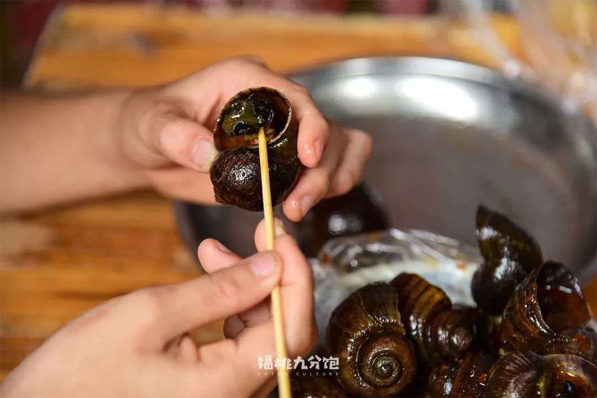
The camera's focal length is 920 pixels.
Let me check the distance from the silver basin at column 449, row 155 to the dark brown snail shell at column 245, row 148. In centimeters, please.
23.6 cm

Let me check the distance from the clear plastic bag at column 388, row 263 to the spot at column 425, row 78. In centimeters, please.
20.7 cm

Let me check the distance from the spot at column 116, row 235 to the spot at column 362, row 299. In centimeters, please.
22.9 cm

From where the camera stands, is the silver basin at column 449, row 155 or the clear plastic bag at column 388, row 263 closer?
The clear plastic bag

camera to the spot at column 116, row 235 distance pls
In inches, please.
22.8 in

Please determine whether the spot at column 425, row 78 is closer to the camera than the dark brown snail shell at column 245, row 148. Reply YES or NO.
NO

